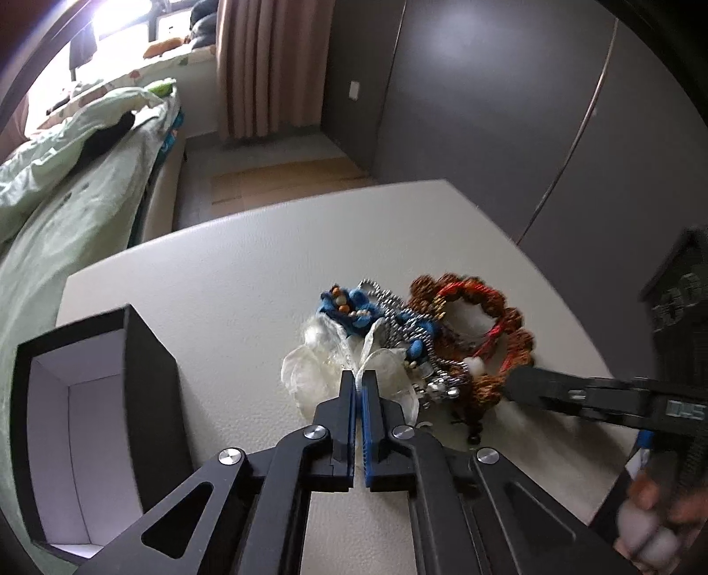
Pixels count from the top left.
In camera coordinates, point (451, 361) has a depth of fourteen centimetres.
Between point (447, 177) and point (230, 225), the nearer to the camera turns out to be point (230, 225).
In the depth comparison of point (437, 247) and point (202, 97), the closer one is point (437, 247).
